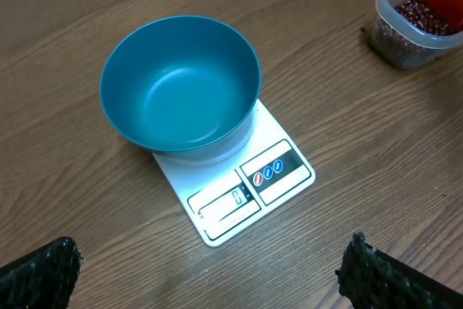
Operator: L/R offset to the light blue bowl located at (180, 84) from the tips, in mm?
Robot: 44 mm to the left, roughly.
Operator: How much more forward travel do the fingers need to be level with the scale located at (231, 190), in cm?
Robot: Around 20 cm forward.
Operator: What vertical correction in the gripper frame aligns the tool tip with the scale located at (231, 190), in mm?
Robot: You'd move 107 mm down.
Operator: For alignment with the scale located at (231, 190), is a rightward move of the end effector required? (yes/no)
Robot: yes
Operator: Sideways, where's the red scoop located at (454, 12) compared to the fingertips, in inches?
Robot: 11 in to the right, roughly.
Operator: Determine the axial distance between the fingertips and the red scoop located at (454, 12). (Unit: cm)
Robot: Roughly 30 cm ahead of the tips.
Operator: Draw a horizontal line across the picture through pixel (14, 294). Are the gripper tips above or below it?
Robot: The gripper tips appear above pixel (14, 294) in the picture.
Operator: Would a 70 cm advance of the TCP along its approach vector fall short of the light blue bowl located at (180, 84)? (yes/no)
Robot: no
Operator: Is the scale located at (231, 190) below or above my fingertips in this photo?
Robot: In the photo, the scale located at (231, 190) is above the fingertips.
